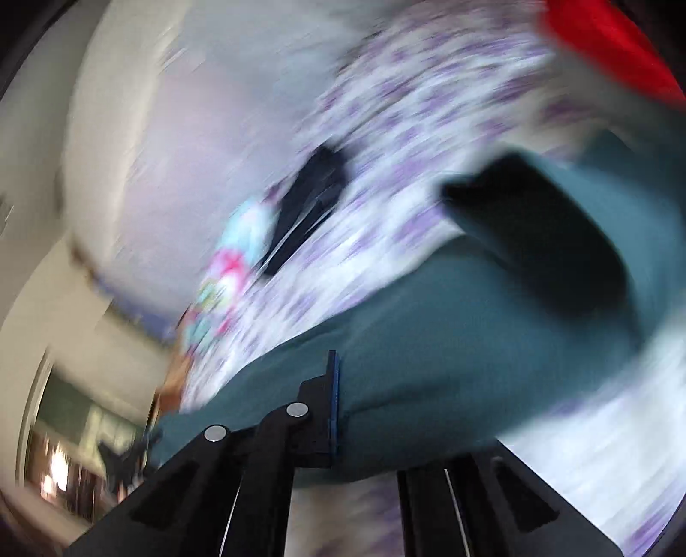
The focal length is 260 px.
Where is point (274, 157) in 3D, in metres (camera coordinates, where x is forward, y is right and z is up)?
(0.680, -0.205, 0.393)

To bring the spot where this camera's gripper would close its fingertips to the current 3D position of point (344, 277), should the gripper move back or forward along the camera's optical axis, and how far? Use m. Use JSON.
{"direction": "forward", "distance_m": 0.116}

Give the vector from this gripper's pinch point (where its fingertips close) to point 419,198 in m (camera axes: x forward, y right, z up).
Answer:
(0.080, 0.062, 0.117)

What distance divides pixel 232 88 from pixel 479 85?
2.009 ft

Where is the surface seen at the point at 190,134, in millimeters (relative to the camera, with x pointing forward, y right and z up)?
(598, -472, 484)

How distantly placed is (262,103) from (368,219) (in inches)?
21.34

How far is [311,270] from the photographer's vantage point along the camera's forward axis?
323 mm

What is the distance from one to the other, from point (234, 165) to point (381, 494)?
2.789ft

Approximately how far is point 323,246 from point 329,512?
288mm

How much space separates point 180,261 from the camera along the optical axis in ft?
3.153

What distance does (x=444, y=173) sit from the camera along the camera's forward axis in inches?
7.66

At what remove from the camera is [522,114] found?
0.453 feet

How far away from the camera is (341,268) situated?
263 mm

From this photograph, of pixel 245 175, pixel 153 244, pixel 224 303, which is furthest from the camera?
pixel 153 244

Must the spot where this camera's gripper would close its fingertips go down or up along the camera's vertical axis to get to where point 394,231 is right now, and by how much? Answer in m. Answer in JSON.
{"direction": "up", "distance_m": 0.089}

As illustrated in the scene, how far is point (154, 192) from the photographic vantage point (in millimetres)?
724

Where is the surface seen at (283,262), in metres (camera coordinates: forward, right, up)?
(0.461, -0.109, 0.053)

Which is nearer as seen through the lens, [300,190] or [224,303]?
[300,190]

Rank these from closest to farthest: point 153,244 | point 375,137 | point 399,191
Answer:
point 399,191 → point 375,137 → point 153,244

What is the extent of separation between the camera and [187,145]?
24.52 inches

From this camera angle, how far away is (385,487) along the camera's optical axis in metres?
0.107

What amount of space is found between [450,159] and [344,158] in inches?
10.83

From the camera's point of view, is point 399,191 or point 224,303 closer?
point 399,191

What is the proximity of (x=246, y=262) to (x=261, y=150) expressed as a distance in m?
0.334

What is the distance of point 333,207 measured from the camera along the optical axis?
379mm

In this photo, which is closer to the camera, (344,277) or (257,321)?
(344,277)

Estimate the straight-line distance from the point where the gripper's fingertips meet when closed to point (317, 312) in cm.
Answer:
13.0
